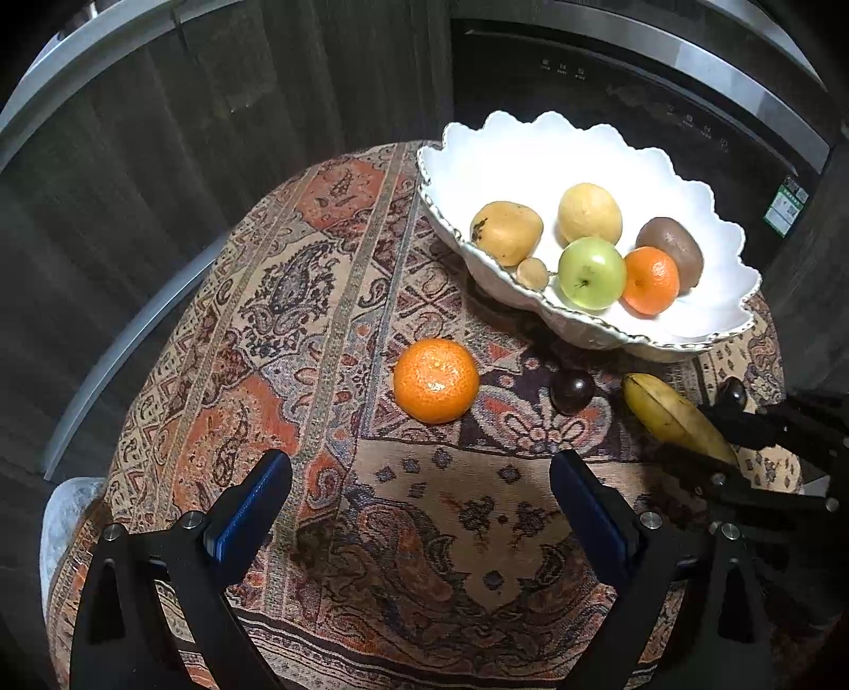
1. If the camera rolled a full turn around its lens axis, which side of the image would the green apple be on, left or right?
right
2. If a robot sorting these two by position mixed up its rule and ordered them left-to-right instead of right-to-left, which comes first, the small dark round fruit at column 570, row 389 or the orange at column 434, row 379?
the orange
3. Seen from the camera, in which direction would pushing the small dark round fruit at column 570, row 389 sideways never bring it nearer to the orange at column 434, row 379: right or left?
right
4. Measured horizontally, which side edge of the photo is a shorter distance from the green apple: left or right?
right
